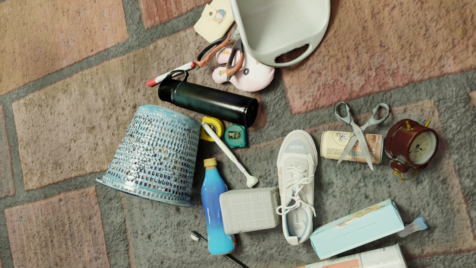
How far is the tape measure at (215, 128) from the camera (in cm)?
82.3
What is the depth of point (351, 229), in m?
0.652
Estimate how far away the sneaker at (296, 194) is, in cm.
71.6
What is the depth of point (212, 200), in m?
0.765
